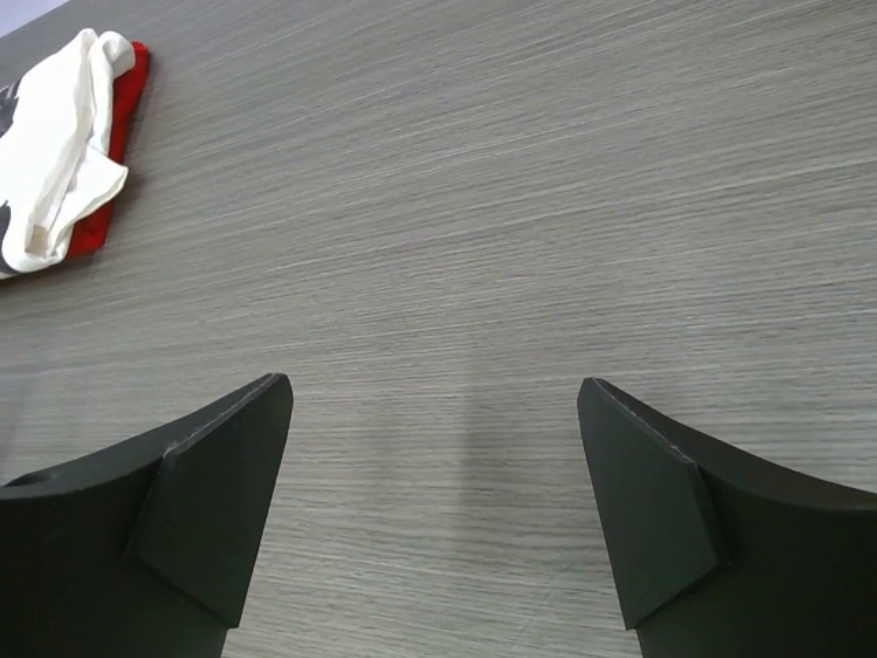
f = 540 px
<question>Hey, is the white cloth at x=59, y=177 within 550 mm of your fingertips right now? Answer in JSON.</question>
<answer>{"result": true}</answer>
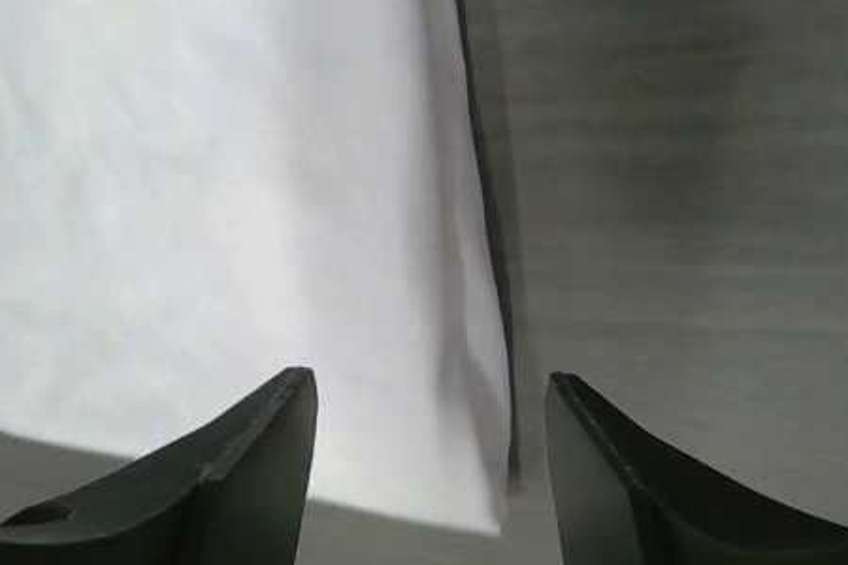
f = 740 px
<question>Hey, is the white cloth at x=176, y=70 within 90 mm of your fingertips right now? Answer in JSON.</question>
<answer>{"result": false}</answer>
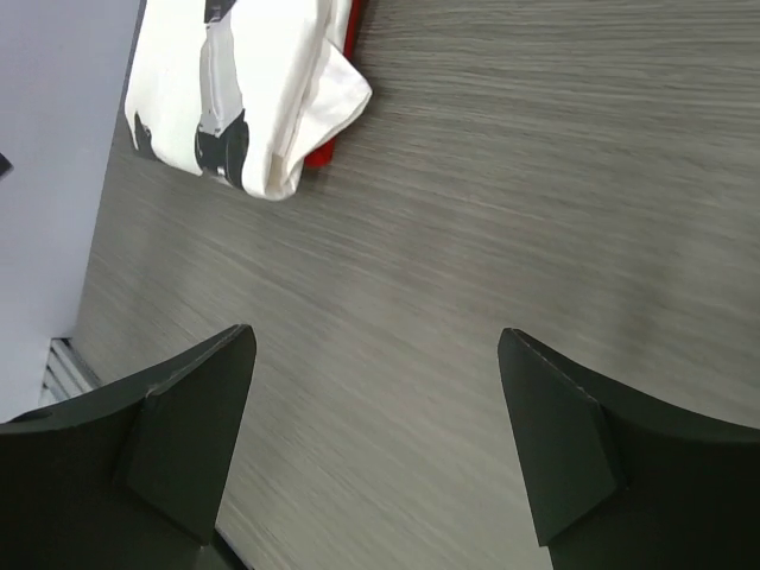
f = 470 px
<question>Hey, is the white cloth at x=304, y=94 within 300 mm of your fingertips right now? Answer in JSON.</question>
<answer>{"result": true}</answer>
